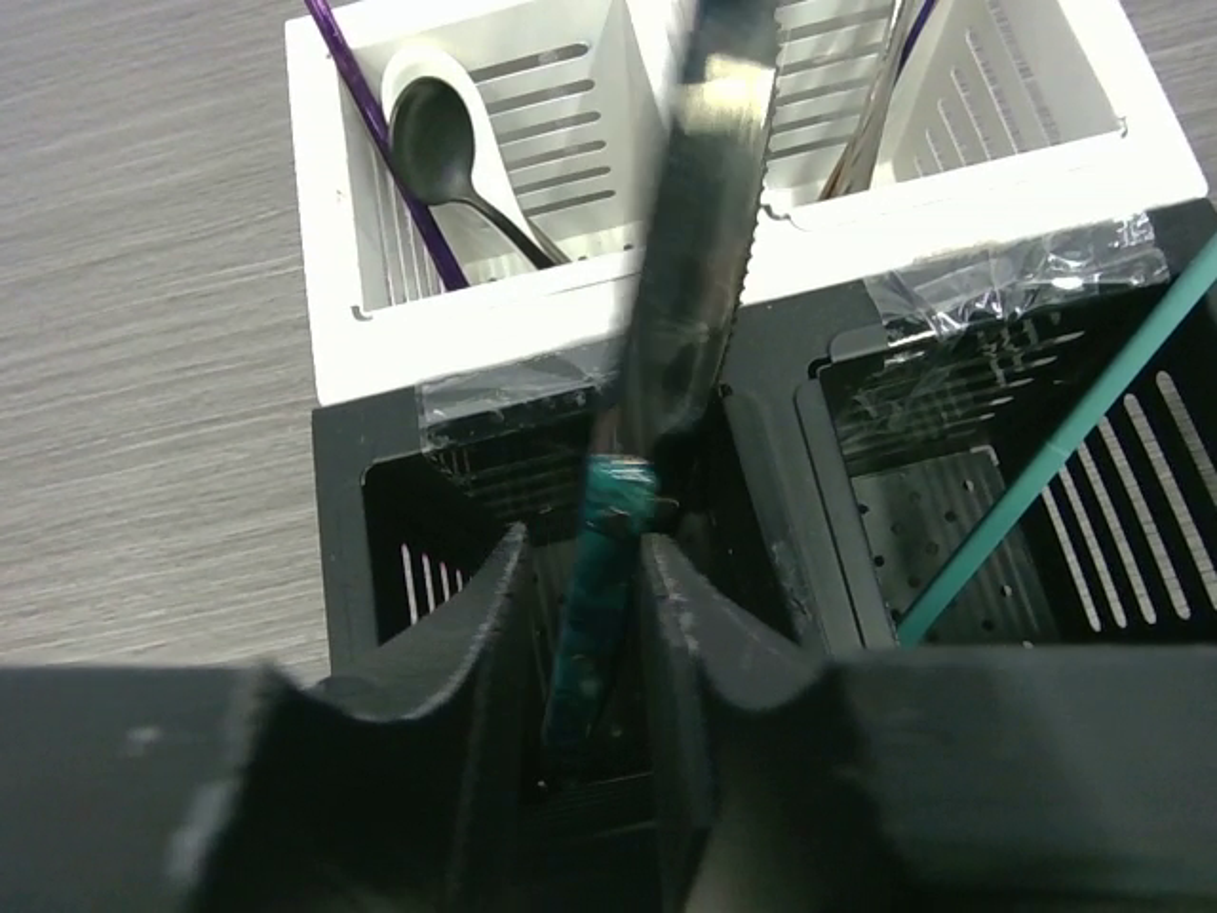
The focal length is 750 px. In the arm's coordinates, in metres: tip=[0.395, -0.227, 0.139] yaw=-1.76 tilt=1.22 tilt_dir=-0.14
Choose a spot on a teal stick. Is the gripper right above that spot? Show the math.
Teal stick: at (1189, 290)
Spot straight below the gripper: (593, 552)
Gap right in the image ≈ 0.114 m
Gap up in the image ≈ 0.043 m
Image right, in the arm's axes = (cos(yaw), sin(yaw)) = (cos(-1.76), sin(-1.76)) = (-0.188, -0.982)
Image up, in the arm's axes = (-sin(yaw), cos(yaw)) = (0.982, -0.188)
Move = gap right × image right + gap up × image up = 0.114 × (-0.188, -0.982) + 0.043 × (0.982, -0.188) = (0.021, -0.120) m
Goal = tip + move = (0.395, -0.227) + (0.021, -0.120) = (0.416, -0.347) m
Distance to move = √(0.021² + (-0.120)²) = 0.122 m
Lined up (within 0.02 m)? 0.122 ≥ 0.02, so no
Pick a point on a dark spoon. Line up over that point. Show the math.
Dark spoon: at (432, 143)
Spot straight below the gripper: (593, 552)
Gap right in the image ≈ -0.042 m
Gap up in the image ≈ 0.106 m
Image right, in the arm's axes = (cos(yaw), sin(yaw)) = (cos(-1.76), sin(-1.76)) = (-0.188, -0.982)
Image up, in the arm's axes = (-sin(yaw), cos(yaw)) = (0.982, -0.188)
Move = gap right × image right + gap up × image up = -0.042 × (-0.188, -0.982) + 0.106 × (0.982, -0.188) = (0.112, 0.021) m
Goal = tip + move = (0.395, -0.227) + (0.112, 0.021) = (0.507, -0.206) m
Distance to move = √(0.112² + 0.021²) = 0.114 m
Lined up already (within 0.02 m)? 0.114 ≥ 0.02, so no
